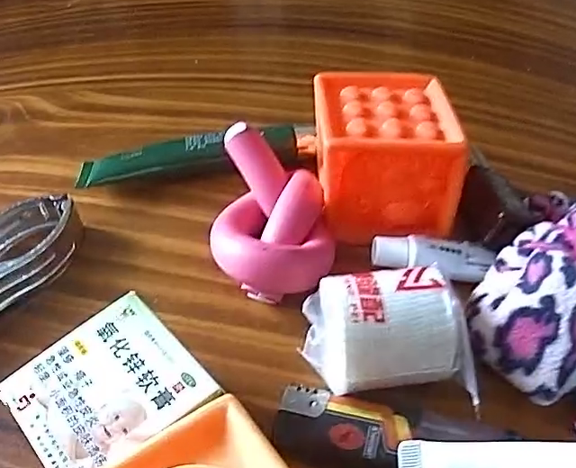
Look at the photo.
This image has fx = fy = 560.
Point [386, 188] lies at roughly 20.7 centimetres from the camera.
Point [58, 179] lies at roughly 27.0 centimetres from the camera.
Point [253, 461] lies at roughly 11.7 centimetres from the camera.
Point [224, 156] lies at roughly 25.4 centimetres from the camera.
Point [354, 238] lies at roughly 22.3 centimetres from the camera.
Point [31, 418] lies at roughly 12.8 centimetres from the camera.
